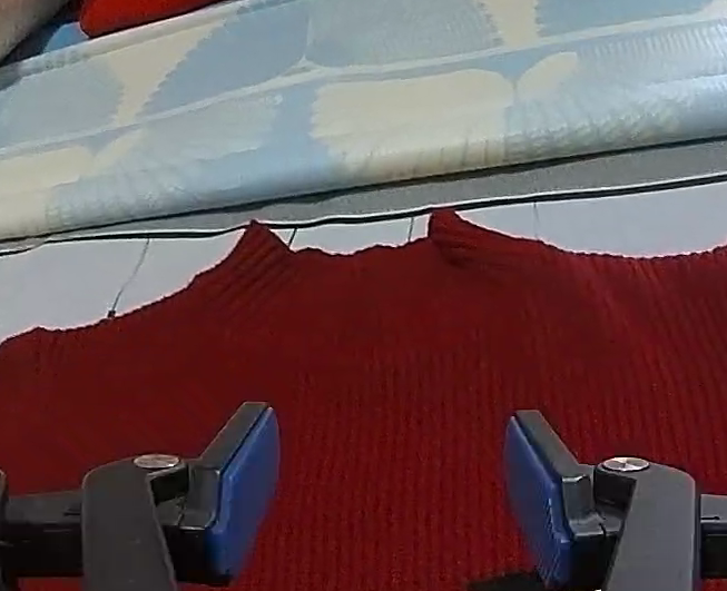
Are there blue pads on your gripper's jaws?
Yes, both of your jaws have blue pads on them.
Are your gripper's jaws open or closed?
Open, with a gap between them.
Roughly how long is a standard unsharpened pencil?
A standard unsharpened pencil is about 19 centimetres long.
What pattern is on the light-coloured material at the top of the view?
It has large, rounded cream and blue shapes with jagged edges.
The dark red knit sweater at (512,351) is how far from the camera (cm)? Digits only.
34.9
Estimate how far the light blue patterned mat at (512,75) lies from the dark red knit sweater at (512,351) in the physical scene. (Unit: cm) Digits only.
21.9
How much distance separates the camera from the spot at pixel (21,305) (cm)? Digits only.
48.4
